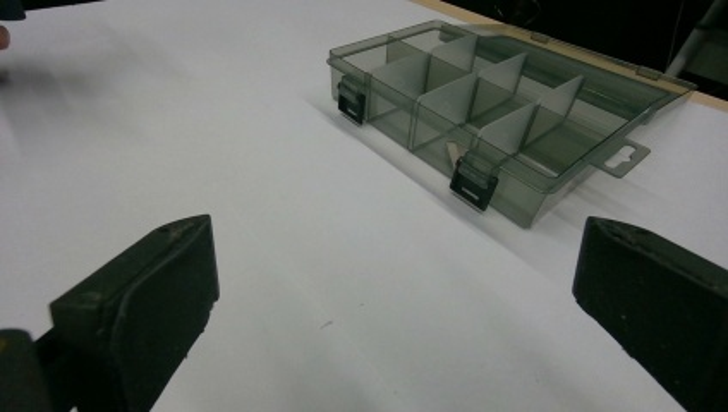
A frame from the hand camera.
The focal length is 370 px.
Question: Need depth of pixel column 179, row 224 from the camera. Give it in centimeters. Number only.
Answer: 8.1

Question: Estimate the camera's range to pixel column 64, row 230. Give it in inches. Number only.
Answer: 8.1

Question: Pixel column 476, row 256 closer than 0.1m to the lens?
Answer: no

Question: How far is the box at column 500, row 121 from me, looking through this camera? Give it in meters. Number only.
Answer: 0.221

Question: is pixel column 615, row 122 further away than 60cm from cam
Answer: no

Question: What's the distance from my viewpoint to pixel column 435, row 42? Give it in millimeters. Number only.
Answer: 351

